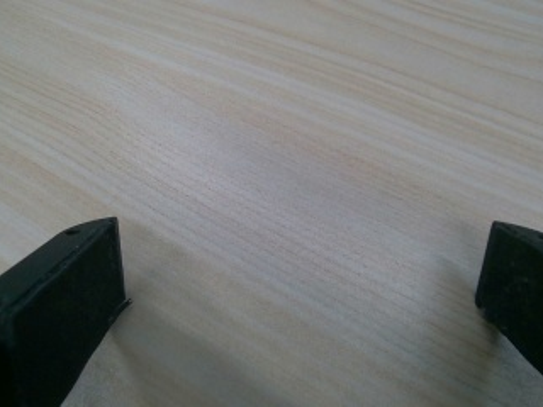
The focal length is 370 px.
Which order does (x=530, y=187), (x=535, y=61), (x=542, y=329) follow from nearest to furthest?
1. (x=542, y=329)
2. (x=530, y=187)
3. (x=535, y=61)

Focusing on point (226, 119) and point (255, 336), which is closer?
point (255, 336)

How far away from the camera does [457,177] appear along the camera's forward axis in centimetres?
11.6

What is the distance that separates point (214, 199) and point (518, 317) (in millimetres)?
80

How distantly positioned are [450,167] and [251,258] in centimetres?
6.9

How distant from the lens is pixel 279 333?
0.096 meters

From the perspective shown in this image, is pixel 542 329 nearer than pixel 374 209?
Yes

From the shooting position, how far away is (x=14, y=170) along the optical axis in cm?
11.6

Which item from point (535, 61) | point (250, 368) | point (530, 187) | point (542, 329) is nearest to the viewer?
point (542, 329)

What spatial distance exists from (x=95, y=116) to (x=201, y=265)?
0.066m

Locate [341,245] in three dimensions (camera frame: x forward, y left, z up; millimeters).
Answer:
(106, -20, -12)

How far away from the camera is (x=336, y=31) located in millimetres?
143

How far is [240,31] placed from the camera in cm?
14.3

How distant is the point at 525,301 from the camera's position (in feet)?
0.231

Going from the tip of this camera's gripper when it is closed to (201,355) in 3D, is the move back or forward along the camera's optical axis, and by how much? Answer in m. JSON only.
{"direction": "back", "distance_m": 0.019}

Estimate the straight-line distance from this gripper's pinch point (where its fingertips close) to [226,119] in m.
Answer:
0.043

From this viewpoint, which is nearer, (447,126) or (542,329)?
(542,329)

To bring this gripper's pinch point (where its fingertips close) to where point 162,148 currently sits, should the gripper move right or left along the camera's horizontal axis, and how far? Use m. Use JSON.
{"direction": "left", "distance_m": 0.042}

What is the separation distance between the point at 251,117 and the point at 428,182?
60 mm

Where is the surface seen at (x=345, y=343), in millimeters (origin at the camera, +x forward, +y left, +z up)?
(95, -19, -36)

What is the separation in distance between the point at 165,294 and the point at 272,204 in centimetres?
4.0

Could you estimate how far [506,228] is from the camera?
77 mm

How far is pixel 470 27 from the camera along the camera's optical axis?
14.4cm

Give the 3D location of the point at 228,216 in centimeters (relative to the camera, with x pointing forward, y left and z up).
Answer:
(10.9, 1.3, -0.4)

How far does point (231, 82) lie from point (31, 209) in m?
0.077

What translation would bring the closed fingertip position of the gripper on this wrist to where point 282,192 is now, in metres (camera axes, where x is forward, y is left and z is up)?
(0.001, 0.003, 0.010)

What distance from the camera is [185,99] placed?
0.128 meters
